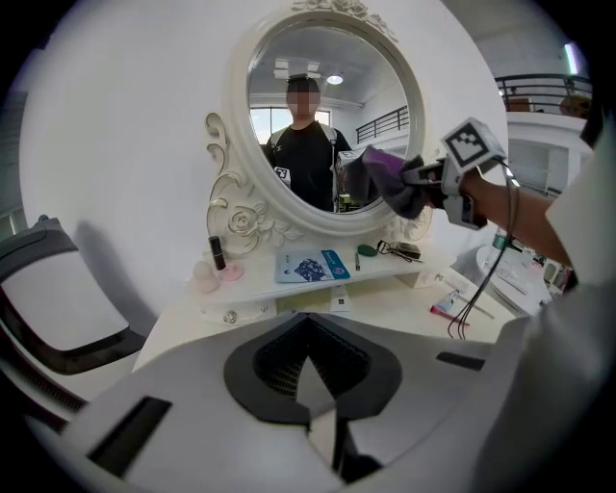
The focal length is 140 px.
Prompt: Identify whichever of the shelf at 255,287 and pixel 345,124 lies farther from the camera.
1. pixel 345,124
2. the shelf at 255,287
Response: 1

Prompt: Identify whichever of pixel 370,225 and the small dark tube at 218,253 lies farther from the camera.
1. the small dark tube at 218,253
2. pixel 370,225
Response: 2

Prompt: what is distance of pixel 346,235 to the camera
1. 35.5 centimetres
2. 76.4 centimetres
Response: 1

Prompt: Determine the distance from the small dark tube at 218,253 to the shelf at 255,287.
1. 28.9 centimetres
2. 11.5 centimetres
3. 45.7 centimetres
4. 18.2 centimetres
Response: 2

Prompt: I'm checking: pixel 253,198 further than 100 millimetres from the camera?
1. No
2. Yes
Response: 2

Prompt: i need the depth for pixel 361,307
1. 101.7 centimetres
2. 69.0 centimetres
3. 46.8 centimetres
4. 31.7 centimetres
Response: 4

